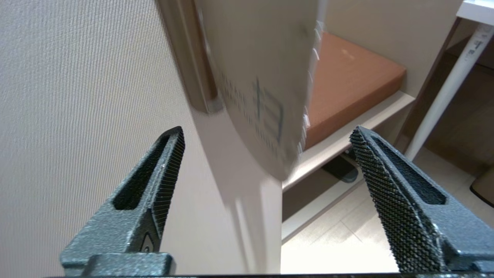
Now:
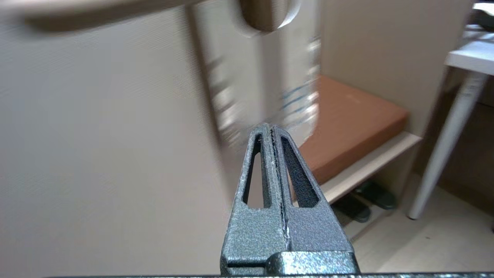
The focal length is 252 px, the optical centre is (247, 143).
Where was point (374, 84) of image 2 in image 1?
[372, 39]
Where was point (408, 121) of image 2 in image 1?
[404, 80]
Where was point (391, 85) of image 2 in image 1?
[391, 39]
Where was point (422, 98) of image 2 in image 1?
[423, 55]
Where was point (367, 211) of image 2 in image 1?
[354, 172]
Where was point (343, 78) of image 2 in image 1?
[339, 31]
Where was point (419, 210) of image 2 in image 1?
hidden
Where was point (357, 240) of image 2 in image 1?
[343, 199]
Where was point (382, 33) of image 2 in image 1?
out of view
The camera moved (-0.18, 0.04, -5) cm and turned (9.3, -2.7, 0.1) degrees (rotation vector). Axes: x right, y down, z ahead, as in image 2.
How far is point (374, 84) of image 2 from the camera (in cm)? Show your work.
In image 1: (372, 39)
Lens distortion: small
Without the rotation = (372, 39) rotated by (-9.3, 2.7, -0.1) degrees = (380, 82)
Disparity in x = 380 - 374 = 6 px, too small to triangulate
Depth by eye ≈ 92.4 cm
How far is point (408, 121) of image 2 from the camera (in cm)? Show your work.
In image 1: (404, 80)
Lens distortion: small
Without the rotation = (404, 80) rotated by (-9.3, 2.7, -0.1) degrees = (416, 121)
Disparity in x = 416 - 408 = 8 px, too small to triangulate
Depth by eye ≈ 86.9 cm
